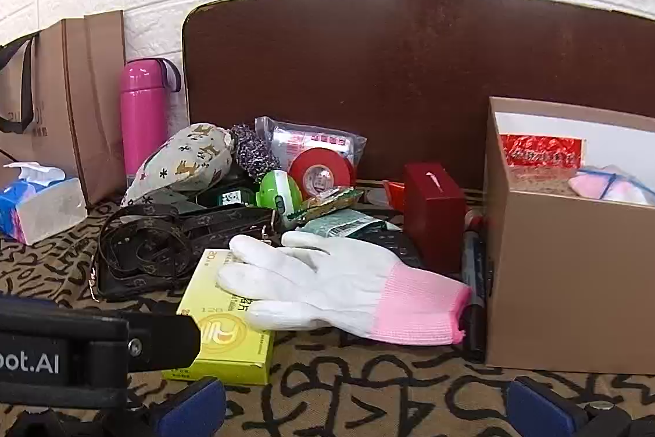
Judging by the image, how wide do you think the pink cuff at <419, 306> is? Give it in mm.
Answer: I'd say 53mm.
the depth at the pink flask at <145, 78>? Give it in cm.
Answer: Somewhere near 45.6cm.
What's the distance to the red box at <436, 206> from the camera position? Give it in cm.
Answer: Estimated at 32.3cm.
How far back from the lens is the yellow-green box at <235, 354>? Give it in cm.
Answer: It's roughly 24.0cm from the lens.
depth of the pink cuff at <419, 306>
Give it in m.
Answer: I'd estimate 0.279m.
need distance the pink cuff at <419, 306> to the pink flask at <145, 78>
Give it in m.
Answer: Just about 0.452m.
